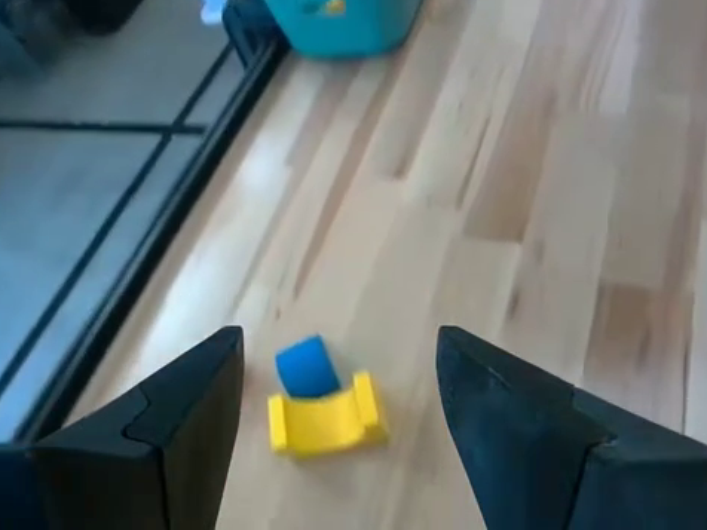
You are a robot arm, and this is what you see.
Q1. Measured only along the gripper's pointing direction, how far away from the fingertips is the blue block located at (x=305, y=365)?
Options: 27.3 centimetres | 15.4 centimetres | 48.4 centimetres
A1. 15.4 centimetres

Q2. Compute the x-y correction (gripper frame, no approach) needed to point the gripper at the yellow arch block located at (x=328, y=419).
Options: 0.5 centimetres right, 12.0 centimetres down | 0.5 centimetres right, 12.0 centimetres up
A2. 0.5 centimetres right, 12.0 centimetres down

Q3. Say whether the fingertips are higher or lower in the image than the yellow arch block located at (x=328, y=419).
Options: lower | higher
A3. higher

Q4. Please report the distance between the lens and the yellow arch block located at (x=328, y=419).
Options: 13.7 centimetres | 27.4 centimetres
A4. 27.4 centimetres

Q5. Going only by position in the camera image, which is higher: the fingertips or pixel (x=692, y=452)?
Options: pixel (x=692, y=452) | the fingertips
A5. the fingertips

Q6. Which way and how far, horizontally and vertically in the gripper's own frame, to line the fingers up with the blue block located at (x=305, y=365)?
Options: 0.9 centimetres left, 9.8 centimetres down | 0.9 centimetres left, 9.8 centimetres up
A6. 0.9 centimetres left, 9.8 centimetres down

